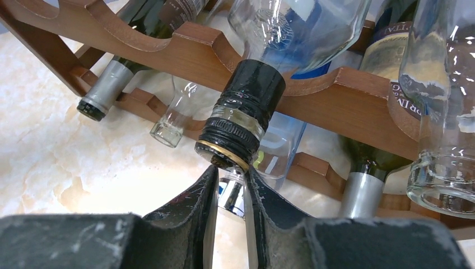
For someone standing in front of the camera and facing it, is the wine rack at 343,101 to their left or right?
left
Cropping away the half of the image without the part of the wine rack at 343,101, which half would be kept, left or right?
right
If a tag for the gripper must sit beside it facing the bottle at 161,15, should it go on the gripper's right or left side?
left
